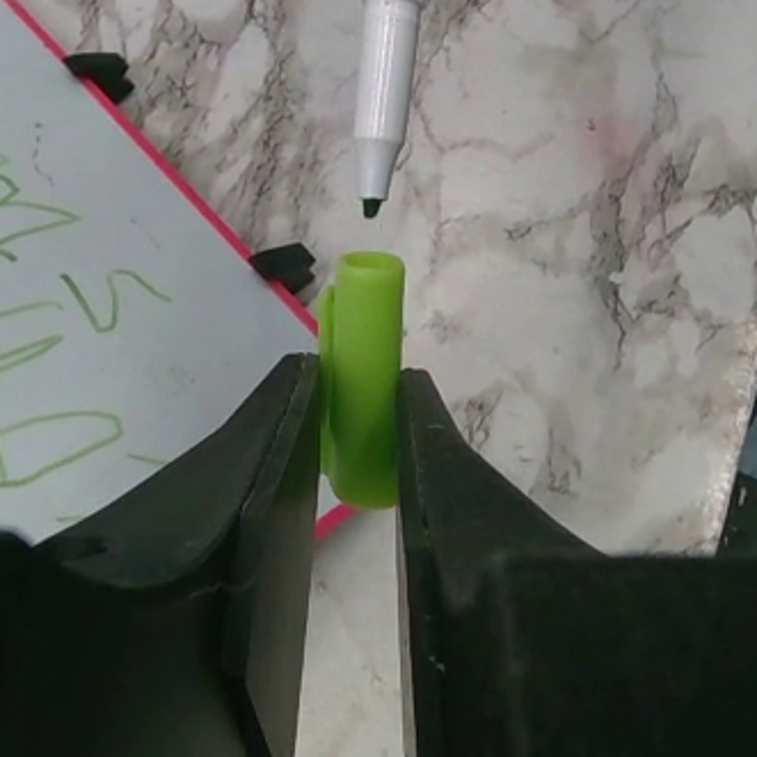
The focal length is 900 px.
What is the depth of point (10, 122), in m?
0.415
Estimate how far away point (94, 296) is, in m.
0.367
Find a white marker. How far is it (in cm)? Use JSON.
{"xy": [389, 19], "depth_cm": 13.0}
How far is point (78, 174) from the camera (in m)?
0.407
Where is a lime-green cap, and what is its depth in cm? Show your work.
Pixel: (360, 385)
Edges: (354, 506), (362, 252)
Span in the image = sqrt((362 - 354)^2 + (506 - 252)^2) = 254 px
Actual span ≈ 4.2 cm
Depth = focal length * actual span / span in the image = 900 * 4.2 / 254 = 14.9 cm
